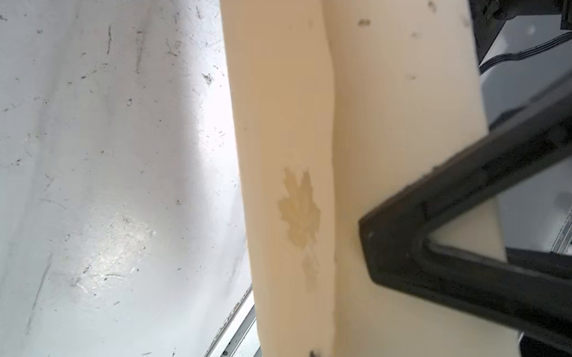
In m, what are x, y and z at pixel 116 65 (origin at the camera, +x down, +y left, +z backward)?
(-0.057, 0.089, -0.205)

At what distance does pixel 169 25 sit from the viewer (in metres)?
0.21

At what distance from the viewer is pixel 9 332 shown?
0.710ft

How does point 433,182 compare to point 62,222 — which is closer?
point 433,182

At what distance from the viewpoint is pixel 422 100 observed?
8.3cm

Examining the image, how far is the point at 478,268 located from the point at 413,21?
52 mm

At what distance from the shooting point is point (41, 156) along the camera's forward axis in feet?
0.66

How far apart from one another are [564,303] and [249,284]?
25.0 cm

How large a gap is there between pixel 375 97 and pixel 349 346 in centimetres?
6.4

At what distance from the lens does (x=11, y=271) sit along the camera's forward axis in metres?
0.21

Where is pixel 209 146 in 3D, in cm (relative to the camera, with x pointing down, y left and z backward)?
(-2.0, 4.9, -24.9)

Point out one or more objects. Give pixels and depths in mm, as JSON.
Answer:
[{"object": "paper", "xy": [395, 105], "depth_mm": 86}]

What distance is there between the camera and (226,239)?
0.28 m

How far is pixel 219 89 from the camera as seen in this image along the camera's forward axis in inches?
9.48

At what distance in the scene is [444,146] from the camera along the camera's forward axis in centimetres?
8.4

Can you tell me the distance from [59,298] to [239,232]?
114 mm

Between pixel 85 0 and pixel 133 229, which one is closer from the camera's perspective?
pixel 85 0
